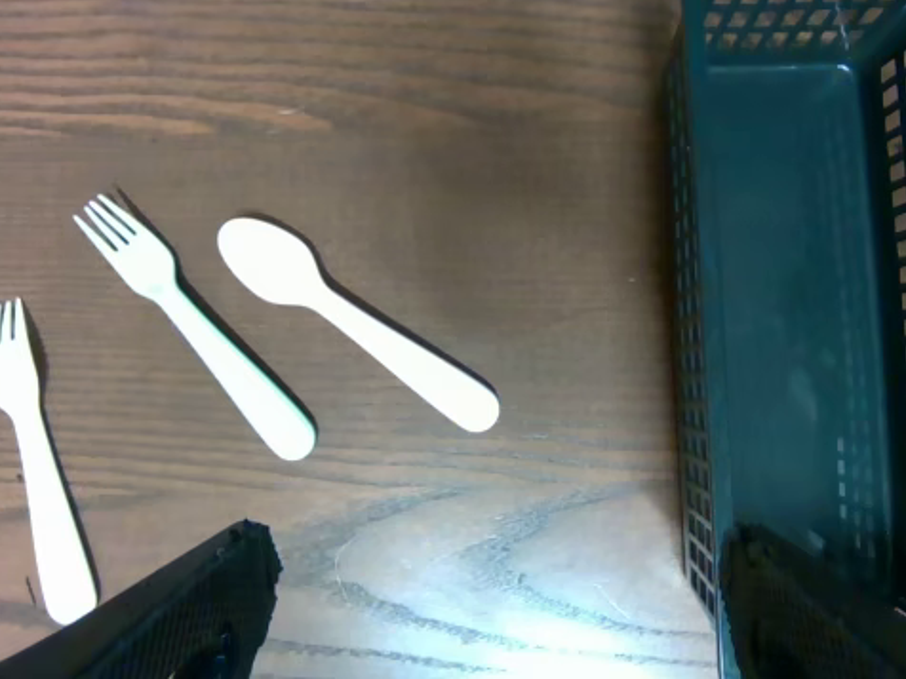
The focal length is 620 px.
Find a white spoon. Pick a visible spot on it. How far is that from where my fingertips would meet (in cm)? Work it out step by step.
Where the fingertips would meet: at (485, 556), depth ~ 9.5 cm
White spoon: at (269, 257), depth ~ 30.5 cm
Ahead = object depth - fingertip depth = 30.5 - 9.5 = 21.0 cm
Right of the fingertips ~ -10.9 cm
Down from the fingertips ~ -7.3 cm
Straight-line distance = sqrt(ahead**2 + right**2 + down**2) = sqrt(21.0**2 + (-10.9)**2 + (-7.3)**2) = 24.8 cm
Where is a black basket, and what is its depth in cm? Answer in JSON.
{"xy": [874, 425], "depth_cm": 29.8}
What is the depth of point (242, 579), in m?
0.09
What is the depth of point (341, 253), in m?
0.31
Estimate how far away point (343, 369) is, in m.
0.30
